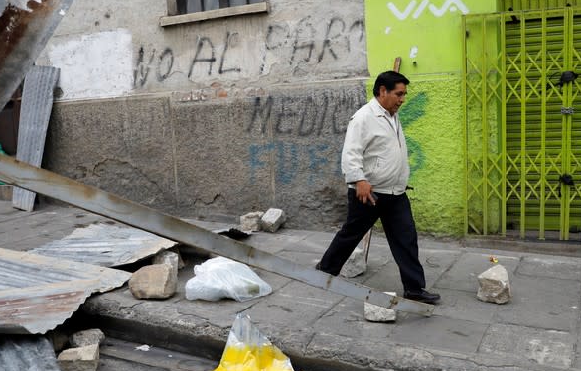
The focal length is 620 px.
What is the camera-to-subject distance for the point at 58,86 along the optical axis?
8185 mm

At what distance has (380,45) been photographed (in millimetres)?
6067

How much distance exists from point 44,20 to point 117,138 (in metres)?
5.93

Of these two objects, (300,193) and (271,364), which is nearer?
(271,364)

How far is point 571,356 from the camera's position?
337 cm

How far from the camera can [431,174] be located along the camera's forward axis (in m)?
5.96

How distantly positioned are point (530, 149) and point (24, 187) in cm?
471

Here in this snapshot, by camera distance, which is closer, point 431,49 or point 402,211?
point 402,211

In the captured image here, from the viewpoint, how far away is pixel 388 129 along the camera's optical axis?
13.6 ft

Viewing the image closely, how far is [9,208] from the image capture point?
27.3 ft

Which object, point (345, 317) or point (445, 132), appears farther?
point (445, 132)

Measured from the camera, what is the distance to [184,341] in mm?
4125

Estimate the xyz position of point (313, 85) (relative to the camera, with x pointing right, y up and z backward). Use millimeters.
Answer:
(240, 1046, -6411)

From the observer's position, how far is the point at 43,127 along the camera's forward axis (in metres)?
8.17

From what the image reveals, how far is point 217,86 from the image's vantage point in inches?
276

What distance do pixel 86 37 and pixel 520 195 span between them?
18.3 feet

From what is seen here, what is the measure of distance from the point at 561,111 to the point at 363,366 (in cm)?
317

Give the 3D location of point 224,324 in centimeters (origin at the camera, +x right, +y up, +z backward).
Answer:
(-42, -90, -404)

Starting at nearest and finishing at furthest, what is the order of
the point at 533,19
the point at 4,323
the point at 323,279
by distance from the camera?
the point at 323,279, the point at 4,323, the point at 533,19

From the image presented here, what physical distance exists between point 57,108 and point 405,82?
5.64m

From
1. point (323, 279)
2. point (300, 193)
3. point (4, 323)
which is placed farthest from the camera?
point (300, 193)

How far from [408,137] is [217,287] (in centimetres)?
258

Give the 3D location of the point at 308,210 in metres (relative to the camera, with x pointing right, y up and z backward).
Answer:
(0.19, -0.27, -6.66)
